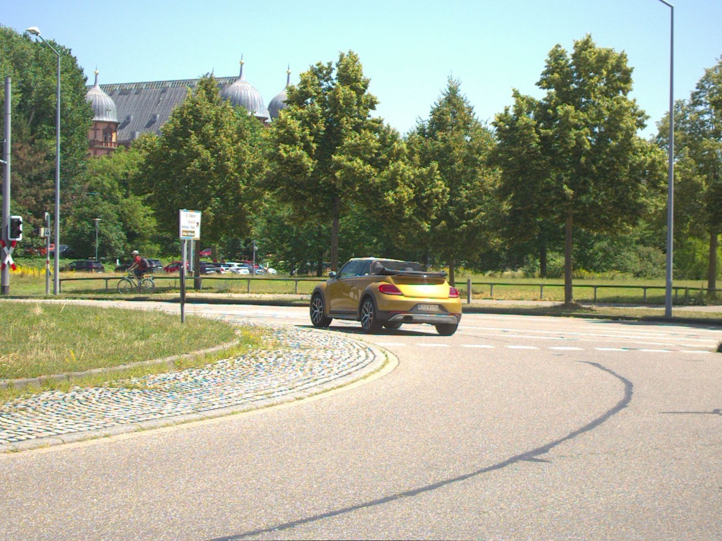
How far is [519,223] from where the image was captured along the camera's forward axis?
175 feet

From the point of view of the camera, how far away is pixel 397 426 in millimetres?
13062

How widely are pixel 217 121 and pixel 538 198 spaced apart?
22.4m

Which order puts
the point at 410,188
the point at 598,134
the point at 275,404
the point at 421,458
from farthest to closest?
the point at 410,188 → the point at 598,134 → the point at 275,404 → the point at 421,458

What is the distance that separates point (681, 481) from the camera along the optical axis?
34.0 ft

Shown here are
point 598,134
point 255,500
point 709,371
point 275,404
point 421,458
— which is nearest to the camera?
point 255,500

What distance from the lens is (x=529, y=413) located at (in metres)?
14.4

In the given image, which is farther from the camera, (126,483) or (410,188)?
(410,188)

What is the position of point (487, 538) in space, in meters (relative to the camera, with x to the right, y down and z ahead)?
(0.66, 1.39, 8.10)

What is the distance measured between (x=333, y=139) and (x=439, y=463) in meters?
46.9

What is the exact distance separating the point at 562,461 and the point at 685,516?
2.35 metres

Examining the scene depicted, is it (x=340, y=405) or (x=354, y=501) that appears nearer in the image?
(x=354, y=501)

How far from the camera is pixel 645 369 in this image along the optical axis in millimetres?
20708

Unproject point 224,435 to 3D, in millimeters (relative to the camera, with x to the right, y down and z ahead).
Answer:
(-1061, 1278, 12066)

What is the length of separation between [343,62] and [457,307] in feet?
103

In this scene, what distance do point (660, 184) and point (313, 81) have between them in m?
13.7

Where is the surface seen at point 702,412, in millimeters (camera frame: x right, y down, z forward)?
(3350, 1382, 15189)

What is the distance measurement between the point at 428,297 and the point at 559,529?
19.6 meters

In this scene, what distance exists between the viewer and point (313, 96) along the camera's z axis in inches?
2296

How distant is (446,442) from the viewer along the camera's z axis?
12.1m

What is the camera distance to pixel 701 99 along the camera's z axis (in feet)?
192

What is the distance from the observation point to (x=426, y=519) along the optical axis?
344 inches
